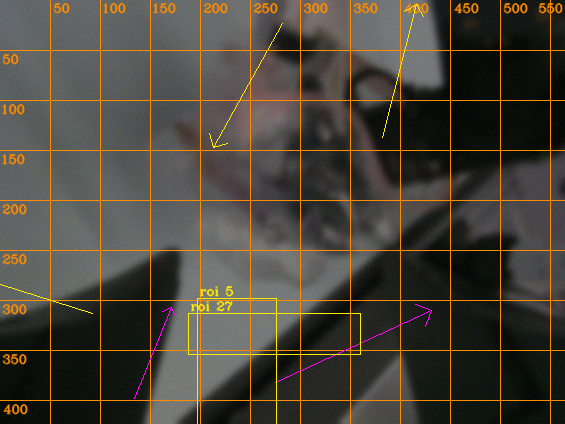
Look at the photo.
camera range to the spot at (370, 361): 0.511 m
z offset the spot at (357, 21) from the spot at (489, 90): 0.360 m
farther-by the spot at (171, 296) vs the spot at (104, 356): 0.048 m
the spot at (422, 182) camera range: 0.219 m
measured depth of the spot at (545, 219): 0.739 m
